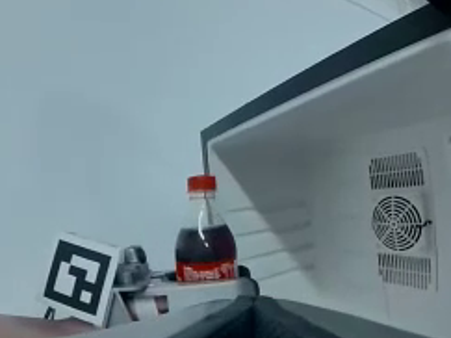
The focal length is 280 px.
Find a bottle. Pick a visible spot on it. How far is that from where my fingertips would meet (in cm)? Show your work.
Where the fingertips would meet: at (234, 288), depth ≈ 10.7 cm
Bottle: at (201, 246), depth ≈ 25.6 cm
Ahead = object depth - fingertip depth = 25.6 - 10.7 = 14.9 cm
Right of the fingertips ≈ -4.0 cm
Down from the fingertips ≈ 3.2 cm
Straight-line distance = √(ahead² + right² + down²) = √(14.9² + (-4.0)² + 3.2²) = 15.8 cm
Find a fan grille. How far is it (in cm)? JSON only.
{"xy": [399, 221], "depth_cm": 36.4}
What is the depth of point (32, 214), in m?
0.60
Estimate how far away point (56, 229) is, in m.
0.63
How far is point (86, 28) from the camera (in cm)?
71.6
